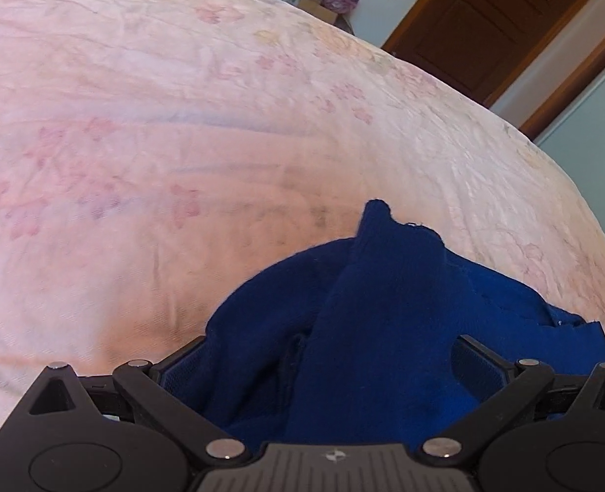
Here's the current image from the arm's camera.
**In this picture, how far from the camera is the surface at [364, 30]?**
201.0 cm

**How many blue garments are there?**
One blue garment.

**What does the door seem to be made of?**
The door seems to be made of brown wood.

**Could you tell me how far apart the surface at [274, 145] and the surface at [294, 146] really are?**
1.6 cm

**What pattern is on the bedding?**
It has a faded floral pattern on a pale pink background.

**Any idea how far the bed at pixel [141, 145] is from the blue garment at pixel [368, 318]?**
15.3 cm

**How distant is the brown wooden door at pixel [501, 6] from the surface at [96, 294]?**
257.1 cm

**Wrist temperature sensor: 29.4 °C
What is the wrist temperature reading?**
29.4 °C

